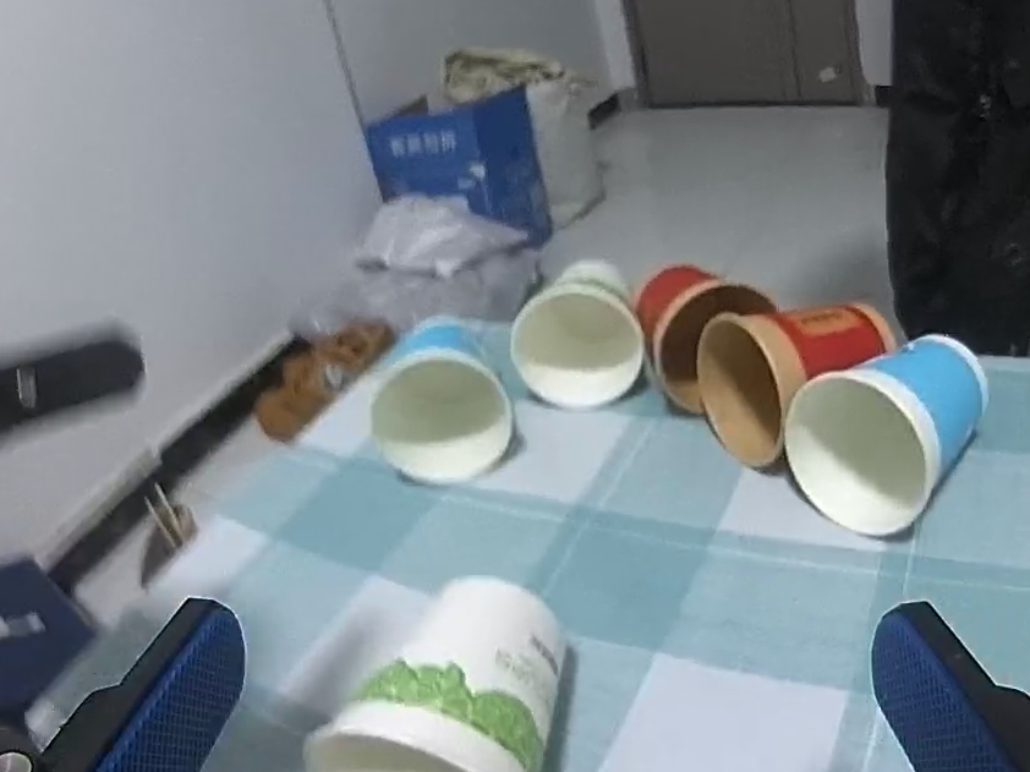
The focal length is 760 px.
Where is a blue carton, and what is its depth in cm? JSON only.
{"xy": [478, 153], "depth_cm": 147.5}
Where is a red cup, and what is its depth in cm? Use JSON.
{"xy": [675, 307], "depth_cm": 37.3}
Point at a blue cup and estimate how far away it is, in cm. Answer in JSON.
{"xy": [872, 434], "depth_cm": 29.4}
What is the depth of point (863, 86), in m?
2.338
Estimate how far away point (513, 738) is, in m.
0.199
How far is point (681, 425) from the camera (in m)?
0.395
